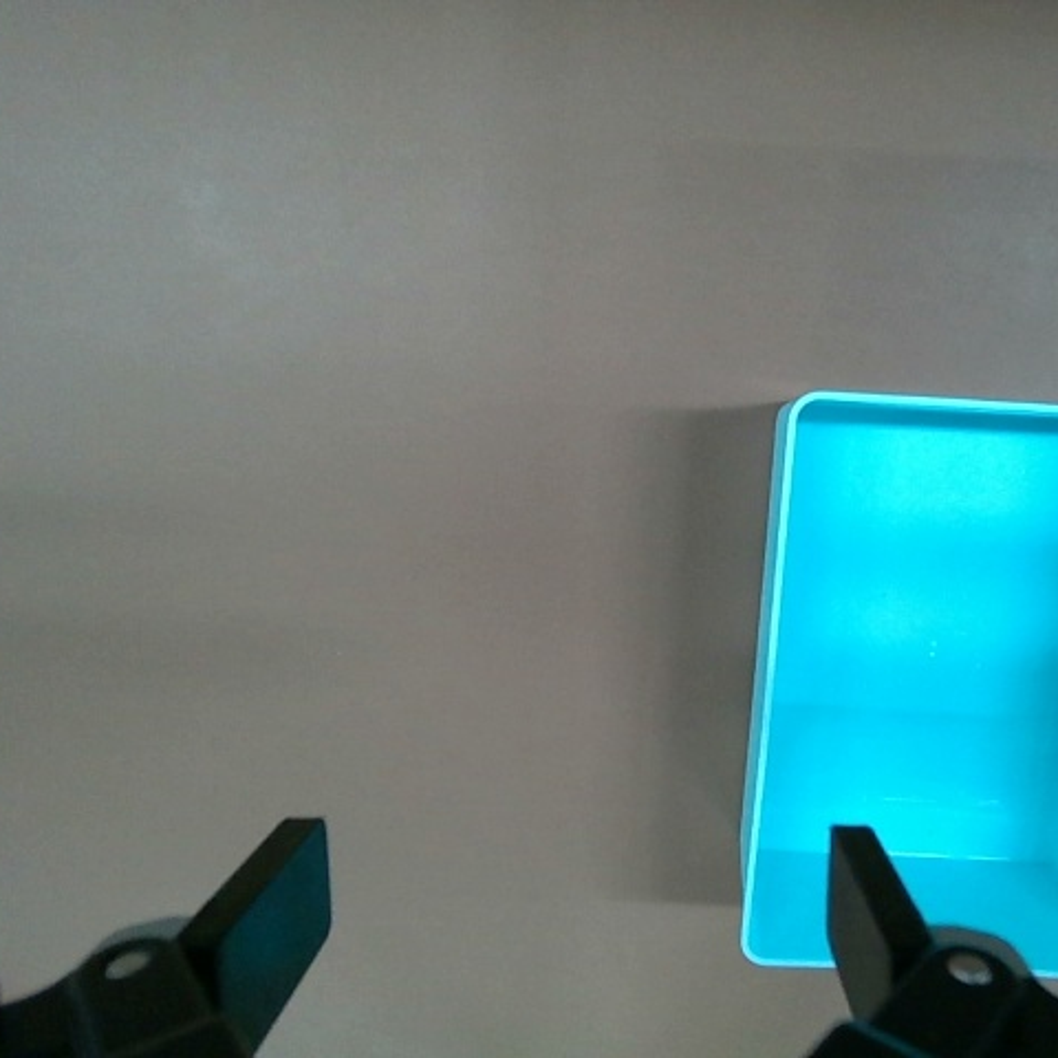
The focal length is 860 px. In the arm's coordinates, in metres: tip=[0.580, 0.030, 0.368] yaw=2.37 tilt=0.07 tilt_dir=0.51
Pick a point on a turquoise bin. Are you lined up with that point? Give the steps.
Turquoise bin: pixel (1006, 583)
Where the gripper would land: (629, 529)
Gap right in the image ≈ 0.224 m
Gap up in the image ≈ -0.036 m
Image right, in the arm's axes = (cos(yaw), sin(yaw)) = (cos(2.37), sin(2.37)) = (-0.717, 0.697)
Image up, in the arm's axes = (-sin(yaw), cos(yaw)) = (-0.697, -0.717)
Move = gap right × image right + gap up × image up = 0.224 × (-0.717, 0.697) + (-0.036) × (-0.697, -0.717) = (-0.136, 0.182) m
Goal = tip + move = (0.580, 0.030) + (-0.136, 0.182) = (0.444, 0.212) m
Distance to move = √((-0.136)² + 0.182²) = 0.227 m
Lined up (within 0.02 m)? 0.227 ≥ 0.02, so no
